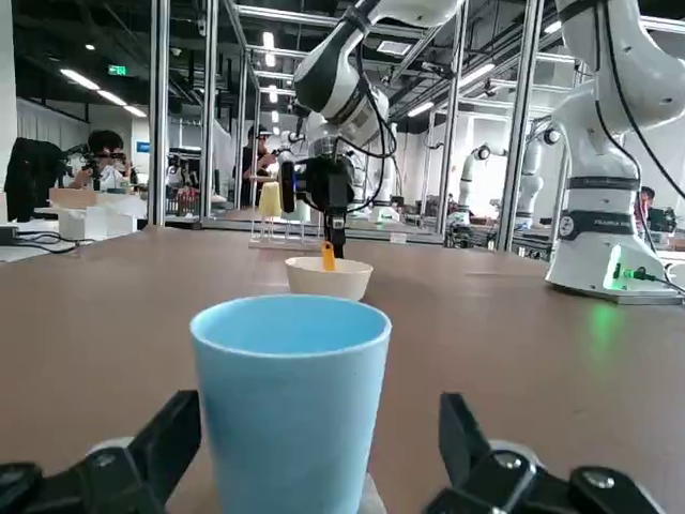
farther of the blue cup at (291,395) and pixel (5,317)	pixel (5,317)
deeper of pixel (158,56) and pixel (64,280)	pixel (158,56)
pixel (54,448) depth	8.2in
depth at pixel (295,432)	5.1in
